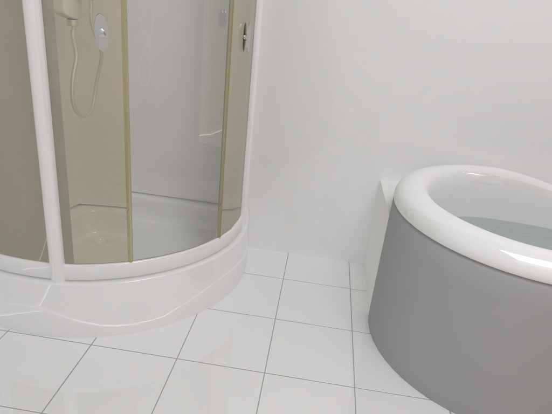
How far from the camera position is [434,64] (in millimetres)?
2164

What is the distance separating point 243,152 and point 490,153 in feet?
3.87

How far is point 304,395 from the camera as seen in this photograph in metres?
1.68

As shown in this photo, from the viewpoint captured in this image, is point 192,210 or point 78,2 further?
point 192,210

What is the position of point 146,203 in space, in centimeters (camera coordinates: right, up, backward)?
(-69, 2, -254)

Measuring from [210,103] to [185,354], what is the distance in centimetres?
119

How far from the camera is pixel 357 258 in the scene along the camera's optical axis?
2.59m

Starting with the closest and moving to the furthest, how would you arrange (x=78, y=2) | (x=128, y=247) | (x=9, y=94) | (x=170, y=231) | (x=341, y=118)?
(x=78, y=2)
(x=9, y=94)
(x=128, y=247)
(x=341, y=118)
(x=170, y=231)

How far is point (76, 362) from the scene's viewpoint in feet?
5.65

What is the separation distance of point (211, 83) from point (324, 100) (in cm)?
55

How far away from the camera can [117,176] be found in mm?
1655

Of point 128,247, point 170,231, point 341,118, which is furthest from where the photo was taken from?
point 170,231

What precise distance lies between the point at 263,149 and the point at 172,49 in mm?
641

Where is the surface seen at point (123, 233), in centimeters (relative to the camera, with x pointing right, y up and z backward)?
(-56, -10, -175)

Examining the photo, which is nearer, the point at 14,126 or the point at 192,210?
the point at 14,126

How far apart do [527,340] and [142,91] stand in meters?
1.95

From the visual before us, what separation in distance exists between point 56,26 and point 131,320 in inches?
42.7

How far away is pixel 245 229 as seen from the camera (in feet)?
7.56

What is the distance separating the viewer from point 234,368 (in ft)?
5.81

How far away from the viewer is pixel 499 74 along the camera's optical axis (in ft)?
7.04

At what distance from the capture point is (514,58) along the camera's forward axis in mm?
2115

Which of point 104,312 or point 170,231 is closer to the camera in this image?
point 104,312

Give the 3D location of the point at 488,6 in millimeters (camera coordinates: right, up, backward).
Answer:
(911, 860, -2047)
